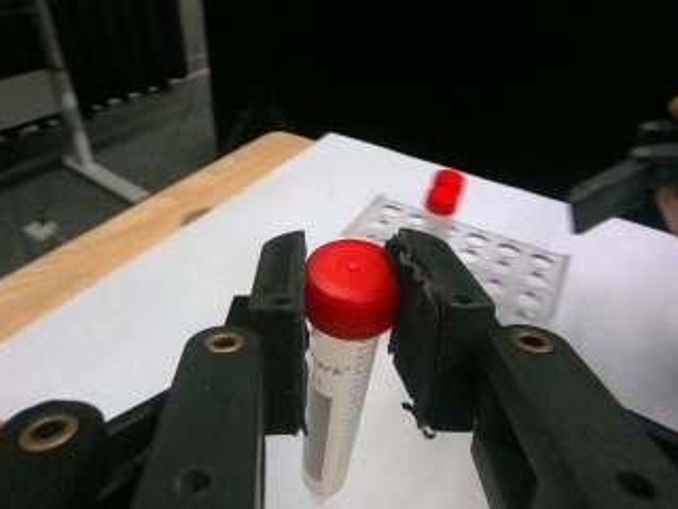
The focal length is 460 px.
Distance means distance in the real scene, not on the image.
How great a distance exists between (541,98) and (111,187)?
53.93 inches

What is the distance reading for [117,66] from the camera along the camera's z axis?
2140mm

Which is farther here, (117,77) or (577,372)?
(117,77)

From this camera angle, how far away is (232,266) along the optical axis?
42.2 cm

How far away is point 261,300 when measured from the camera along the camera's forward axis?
0.075 m

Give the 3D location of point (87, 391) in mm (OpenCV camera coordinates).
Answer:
(-174, 95, 306)

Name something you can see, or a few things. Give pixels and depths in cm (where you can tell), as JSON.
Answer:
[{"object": "red-capped tube", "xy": [340, 359], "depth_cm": 9.7}, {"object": "clear tray", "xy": [482, 255]}]

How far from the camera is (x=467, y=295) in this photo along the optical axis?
76 millimetres

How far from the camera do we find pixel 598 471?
4.9 cm

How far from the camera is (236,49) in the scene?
4.589 feet

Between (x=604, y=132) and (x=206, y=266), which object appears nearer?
(x=206, y=266)

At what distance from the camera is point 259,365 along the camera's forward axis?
6.4cm

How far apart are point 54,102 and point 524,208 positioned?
1.664 m

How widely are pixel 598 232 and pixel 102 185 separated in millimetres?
1586

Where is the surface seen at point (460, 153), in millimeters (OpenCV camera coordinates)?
(287, -239, 1116)

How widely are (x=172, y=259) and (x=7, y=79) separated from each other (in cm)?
145.6

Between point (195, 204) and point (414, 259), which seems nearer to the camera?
point (414, 259)

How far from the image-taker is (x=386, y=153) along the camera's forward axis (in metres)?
0.619
